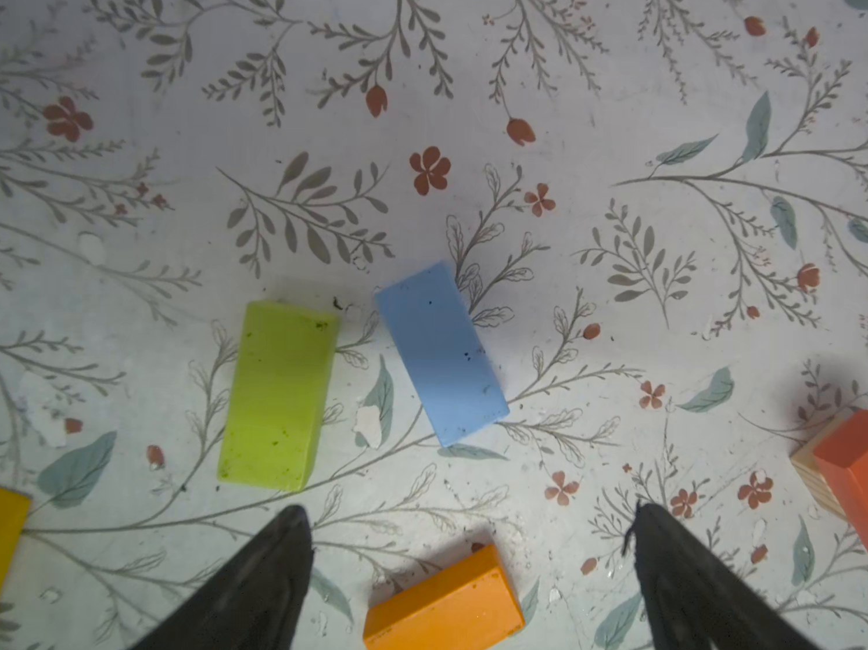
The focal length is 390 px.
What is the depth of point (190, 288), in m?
0.147
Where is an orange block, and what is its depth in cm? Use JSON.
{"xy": [867, 459], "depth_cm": 15.1}
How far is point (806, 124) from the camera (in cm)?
17.2
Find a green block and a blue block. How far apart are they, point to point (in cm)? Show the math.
Green block: at (286, 350), depth ≈ 13.9 cm
Blue block: at (422, 306), depth ≈ 14.4 cm
Offset in the image plane ≈ 4.9 cm
Depth offset = 14.4 − 13.9 = 0.5 cm
Straight-line distance = √(offset in the image plane² + depth offset²) = √(4.9² + 0.5²) = 4.9 cm
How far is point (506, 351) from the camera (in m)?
0.163
